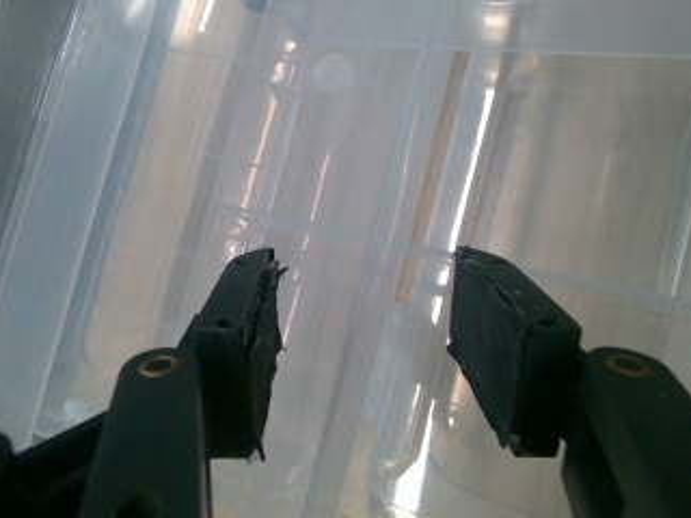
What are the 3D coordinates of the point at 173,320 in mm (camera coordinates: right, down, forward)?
(-130, 47, 348)

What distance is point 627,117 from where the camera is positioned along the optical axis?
0.271m

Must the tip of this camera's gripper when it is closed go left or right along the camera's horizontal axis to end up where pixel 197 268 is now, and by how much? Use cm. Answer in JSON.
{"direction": "left", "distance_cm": 11.5}

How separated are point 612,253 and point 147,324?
0.317 m

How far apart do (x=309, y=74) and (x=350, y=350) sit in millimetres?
201

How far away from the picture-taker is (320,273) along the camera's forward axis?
317 millimetres

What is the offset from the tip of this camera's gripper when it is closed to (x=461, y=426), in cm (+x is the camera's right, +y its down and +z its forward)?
(6.4, 9.0, 16.1)

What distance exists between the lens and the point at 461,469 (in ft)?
0.892

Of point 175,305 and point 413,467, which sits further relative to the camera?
point 175,305

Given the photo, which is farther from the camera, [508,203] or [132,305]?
[132,305]

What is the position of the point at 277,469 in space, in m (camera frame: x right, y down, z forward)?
(-0.045, 0.139, 0.306)

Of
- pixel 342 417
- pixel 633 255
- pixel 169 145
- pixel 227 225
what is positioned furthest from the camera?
pixel 169 145

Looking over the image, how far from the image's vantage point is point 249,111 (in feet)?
1.162

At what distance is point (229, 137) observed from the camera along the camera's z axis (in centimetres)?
35.7

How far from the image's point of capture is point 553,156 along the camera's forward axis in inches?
11.03

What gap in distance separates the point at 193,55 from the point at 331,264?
0.718 ft

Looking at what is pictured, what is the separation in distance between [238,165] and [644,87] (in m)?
0.262

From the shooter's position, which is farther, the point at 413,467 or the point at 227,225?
the point at 227,225

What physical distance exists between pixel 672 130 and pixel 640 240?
63 millimetres

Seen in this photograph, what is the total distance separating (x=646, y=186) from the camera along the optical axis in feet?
0.863

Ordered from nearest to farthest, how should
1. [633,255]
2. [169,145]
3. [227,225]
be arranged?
1. [633,255]
2. [227,225]
3. [169,145]

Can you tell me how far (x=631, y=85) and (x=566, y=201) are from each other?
0.245 ft

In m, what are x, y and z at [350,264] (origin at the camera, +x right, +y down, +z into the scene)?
(0.003, 0.004, 0.311)

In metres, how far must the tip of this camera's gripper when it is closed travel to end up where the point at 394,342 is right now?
0.187

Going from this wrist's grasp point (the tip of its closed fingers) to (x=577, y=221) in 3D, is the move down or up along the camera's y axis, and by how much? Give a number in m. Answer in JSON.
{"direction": "up", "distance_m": 0.028}

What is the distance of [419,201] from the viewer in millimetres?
302

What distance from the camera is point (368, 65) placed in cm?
32.8
